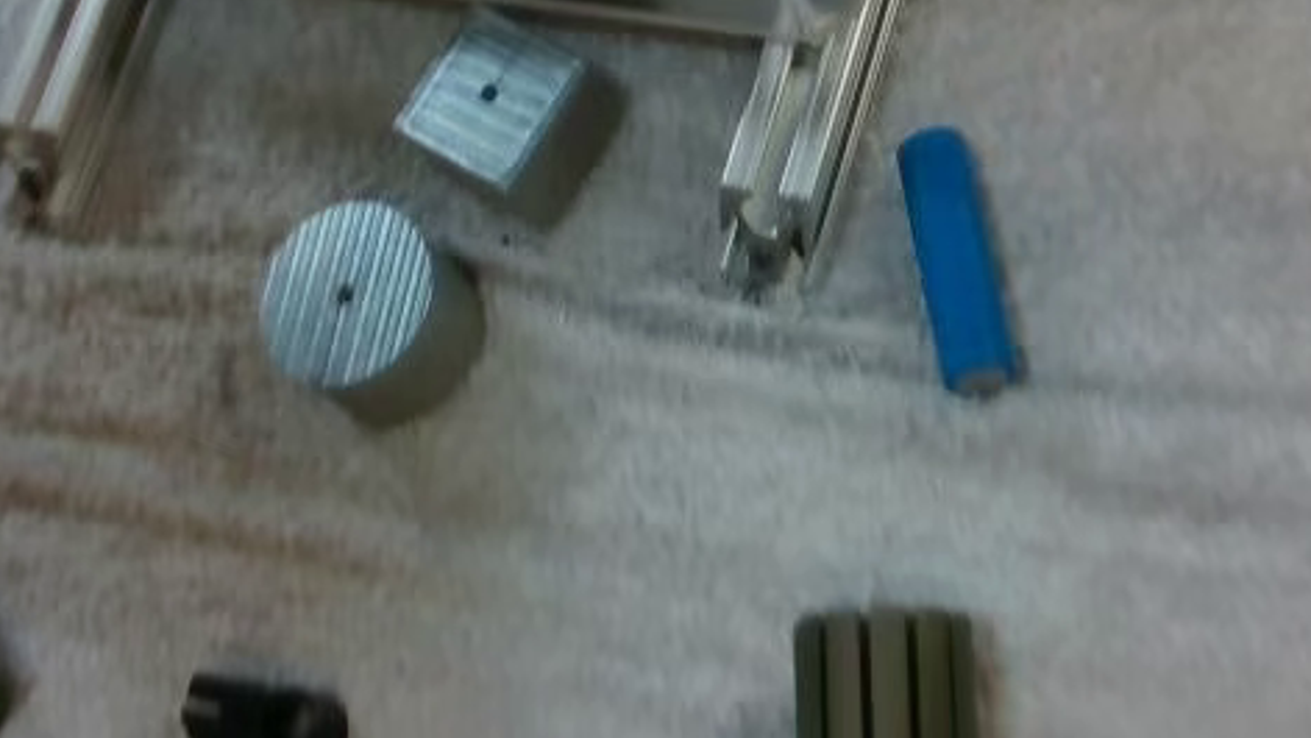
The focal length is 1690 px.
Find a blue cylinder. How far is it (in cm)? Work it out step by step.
Location: (958, 277)
Endpoints: (929, 132), (986, 396)
Size in pixels = sqrt((986 - 929)**2 + (396 - 132)**2) = 270 px
Real size ~ 6.8 cm
Distance = focal length * real size / size in pixels = 1690 * 6.8 / 270 = 42.6 cm
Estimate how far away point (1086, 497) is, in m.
0.394
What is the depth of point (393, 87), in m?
0.479
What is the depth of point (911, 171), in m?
0.416
